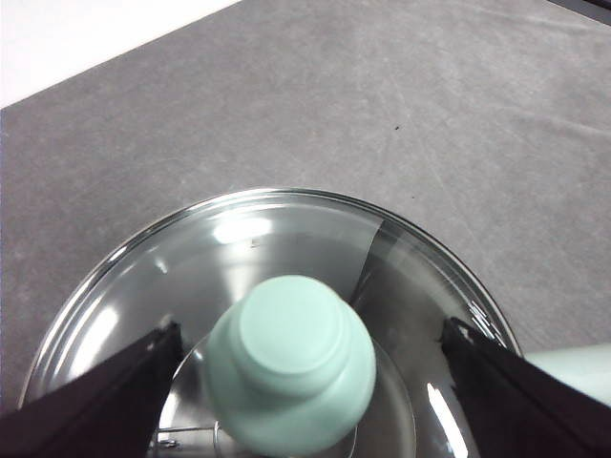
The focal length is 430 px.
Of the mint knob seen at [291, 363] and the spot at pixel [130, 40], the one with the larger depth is the spot at pixel [130, 40].
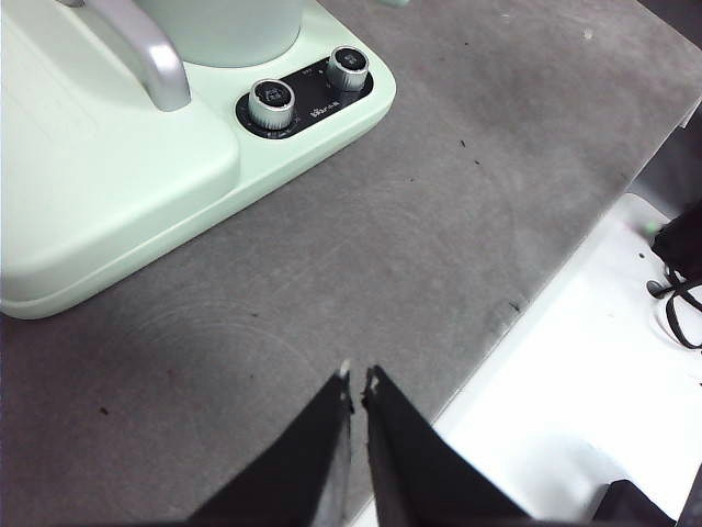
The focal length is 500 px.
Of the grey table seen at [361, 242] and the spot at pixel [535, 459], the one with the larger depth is the grey table seen at [361, 242].
